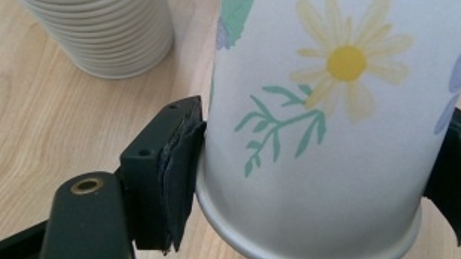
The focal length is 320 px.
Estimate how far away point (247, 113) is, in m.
0.070
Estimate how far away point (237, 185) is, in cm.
7.7
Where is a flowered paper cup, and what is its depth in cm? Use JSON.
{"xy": [353, 14], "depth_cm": 5.6}
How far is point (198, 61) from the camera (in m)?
0.222
